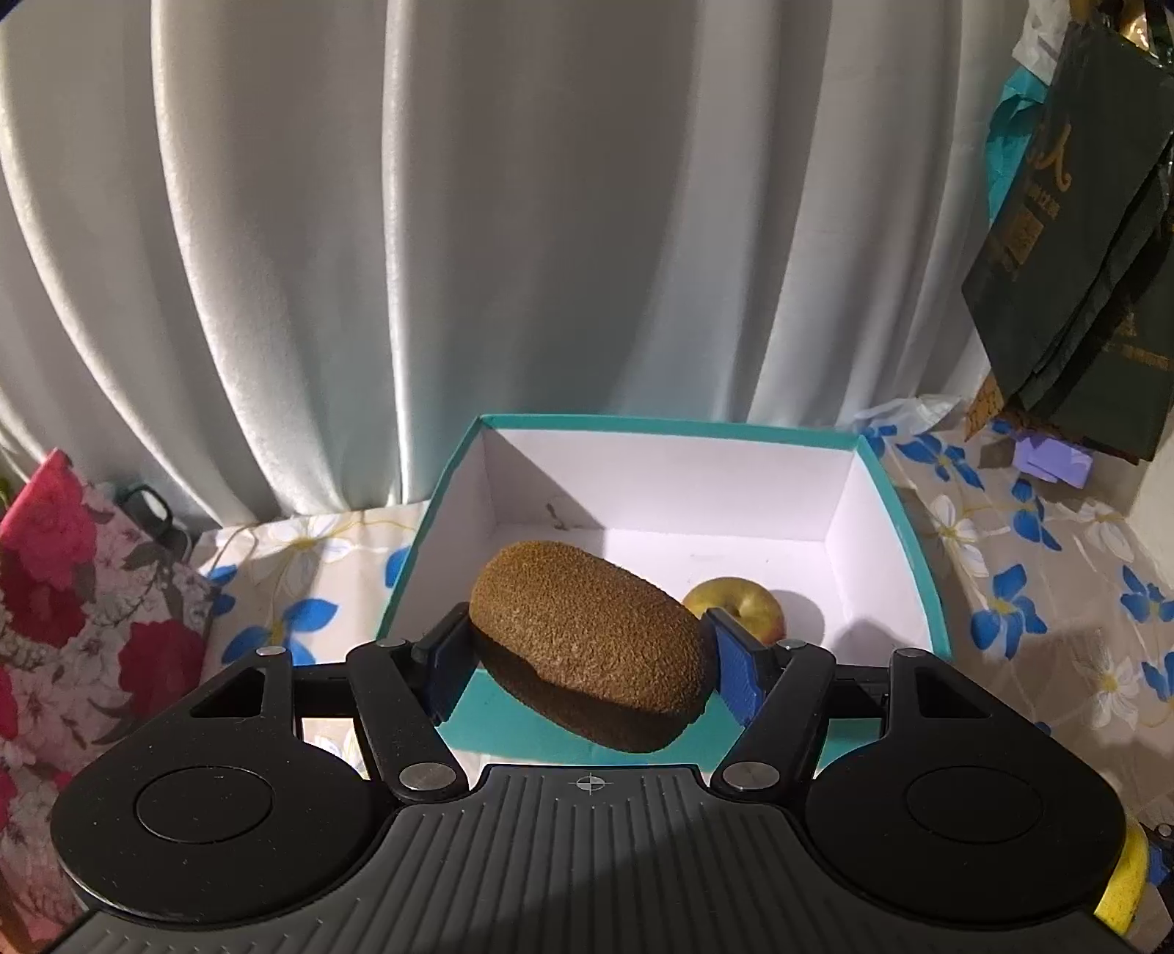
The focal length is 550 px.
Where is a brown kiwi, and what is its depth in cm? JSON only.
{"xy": [588, 632], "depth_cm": 12.0}
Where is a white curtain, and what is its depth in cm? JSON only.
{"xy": [514, 221], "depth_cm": 35.5}
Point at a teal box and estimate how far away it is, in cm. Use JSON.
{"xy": [910, 558], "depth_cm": 28.1}
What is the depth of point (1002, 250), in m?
0.352
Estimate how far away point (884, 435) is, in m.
0.547
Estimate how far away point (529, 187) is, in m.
0.342
